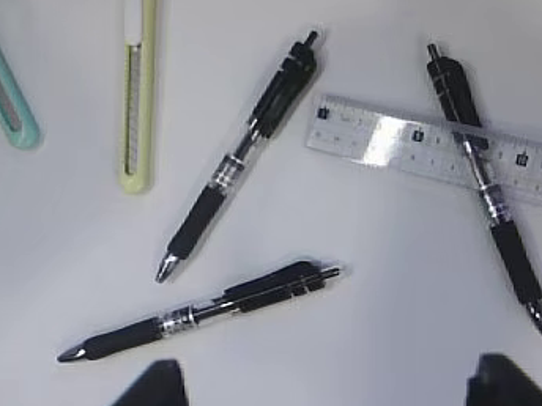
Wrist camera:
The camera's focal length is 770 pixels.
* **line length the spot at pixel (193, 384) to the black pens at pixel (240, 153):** 11.7 cm
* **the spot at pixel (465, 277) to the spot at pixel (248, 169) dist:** 12.1 cm
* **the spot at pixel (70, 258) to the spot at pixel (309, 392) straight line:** 14.3 cm
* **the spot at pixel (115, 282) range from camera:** 40.4 cm
